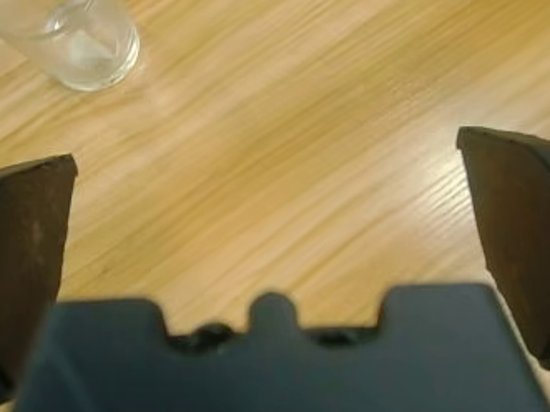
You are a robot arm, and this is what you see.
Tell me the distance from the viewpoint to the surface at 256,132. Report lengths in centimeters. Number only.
33
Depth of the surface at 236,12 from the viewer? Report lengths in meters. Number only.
0.34
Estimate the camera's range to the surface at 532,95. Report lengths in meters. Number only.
0.32
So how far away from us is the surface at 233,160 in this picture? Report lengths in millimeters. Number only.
325
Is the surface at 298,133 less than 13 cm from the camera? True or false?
False
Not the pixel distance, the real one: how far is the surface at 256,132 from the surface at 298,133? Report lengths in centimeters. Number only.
3
